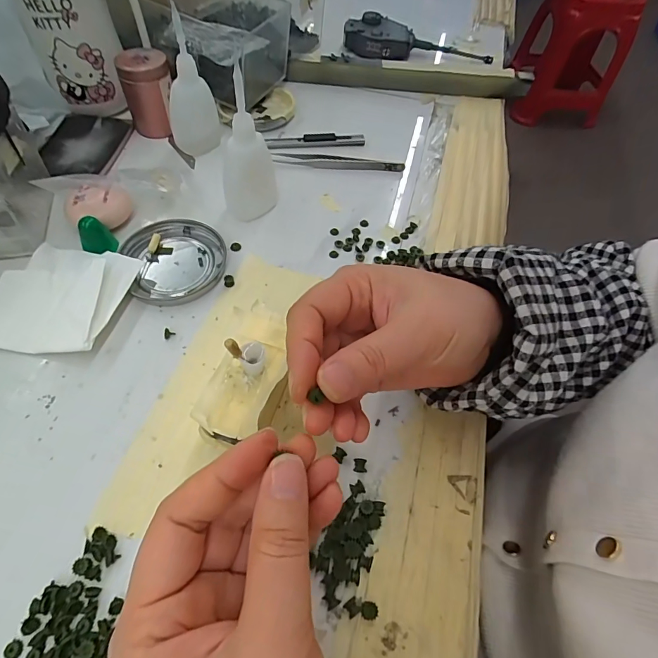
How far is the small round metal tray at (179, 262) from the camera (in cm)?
31.1
